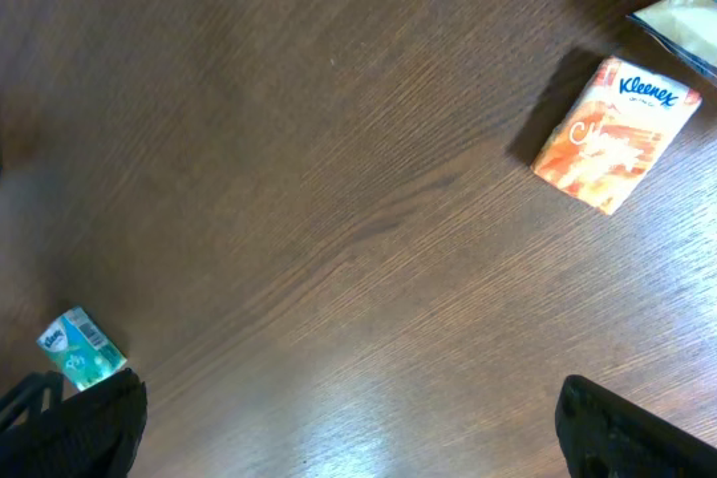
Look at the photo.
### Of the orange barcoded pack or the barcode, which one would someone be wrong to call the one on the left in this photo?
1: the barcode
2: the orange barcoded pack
2: the orange barcoded pack

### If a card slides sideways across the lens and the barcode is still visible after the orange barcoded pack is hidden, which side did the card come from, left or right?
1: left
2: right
2: right

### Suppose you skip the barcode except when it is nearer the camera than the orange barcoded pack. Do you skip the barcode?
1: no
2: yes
2: yes

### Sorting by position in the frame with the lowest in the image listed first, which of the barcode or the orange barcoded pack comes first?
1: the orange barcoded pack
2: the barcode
2: the barcode

